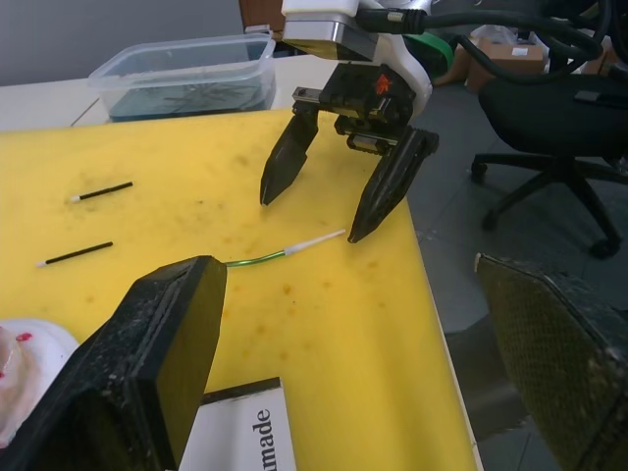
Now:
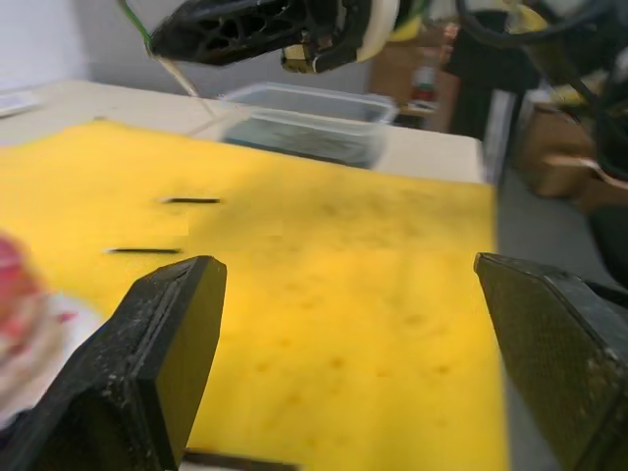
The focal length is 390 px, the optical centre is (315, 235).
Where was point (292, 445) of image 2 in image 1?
[270, 364]
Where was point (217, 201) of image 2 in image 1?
[130, 184]
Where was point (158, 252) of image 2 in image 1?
[91, 251]
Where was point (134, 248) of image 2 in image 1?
[65, 254]
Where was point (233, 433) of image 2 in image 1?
[218, 373]
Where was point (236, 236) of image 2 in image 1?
[161, 212]
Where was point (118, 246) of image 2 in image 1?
[49, 257]
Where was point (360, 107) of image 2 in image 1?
[240, 47]
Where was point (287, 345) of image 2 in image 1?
[240, 290]
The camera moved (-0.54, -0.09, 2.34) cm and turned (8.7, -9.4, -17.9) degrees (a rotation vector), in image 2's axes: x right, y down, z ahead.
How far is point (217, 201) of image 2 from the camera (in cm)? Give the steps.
Match in image 1: (130, 184)
Lens distortion: small
With the camera's turn undone = (130, 184) rotated by (-8.7, 9.4, 17.9) degrees = (218, 203)
Shift in y = 203 - 201 = 2 px, too small to triangulate
Estimated depth: about 33.5 cm
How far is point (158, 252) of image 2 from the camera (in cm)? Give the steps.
Match in image 1: (91, 251)
Lens distortion: small
With the camera's turn undone = (91, 251) rotated by (-8.7, 9.4, 17.9) degrees = (164, 251)
Shift in x = 164 - 158 = 6 px, too small to triangulate
Estimated depth: about 27.0 cm
